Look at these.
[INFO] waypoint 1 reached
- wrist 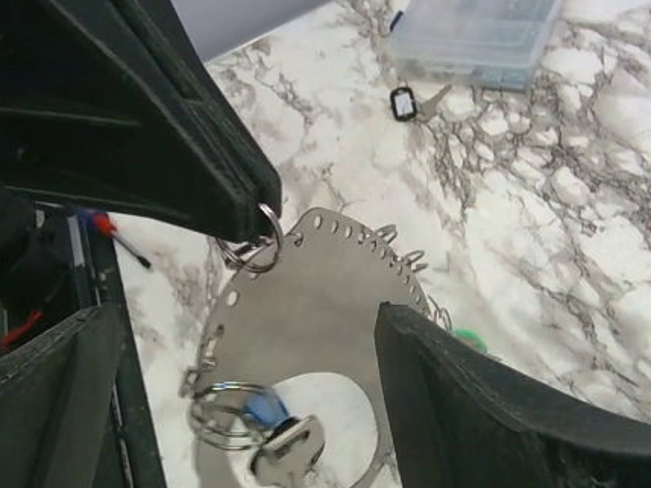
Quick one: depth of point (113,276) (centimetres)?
53.7 cm
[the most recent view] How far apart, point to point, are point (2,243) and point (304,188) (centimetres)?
25.9 cm
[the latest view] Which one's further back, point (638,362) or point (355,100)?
Point (355,100)
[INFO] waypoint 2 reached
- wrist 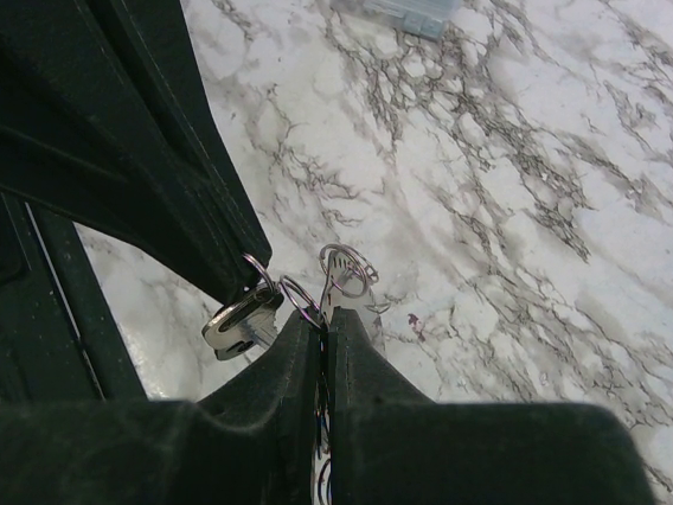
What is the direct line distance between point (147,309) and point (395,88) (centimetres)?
31.5 cm
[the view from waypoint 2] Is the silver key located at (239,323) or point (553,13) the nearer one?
The silver key located at (239,323)
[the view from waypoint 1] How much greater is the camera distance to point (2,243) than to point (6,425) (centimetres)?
36.5 cm
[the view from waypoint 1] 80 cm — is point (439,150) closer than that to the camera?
Yes
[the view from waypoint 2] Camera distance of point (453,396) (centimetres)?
35.8 cm
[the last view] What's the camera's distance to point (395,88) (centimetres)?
47.1 cm
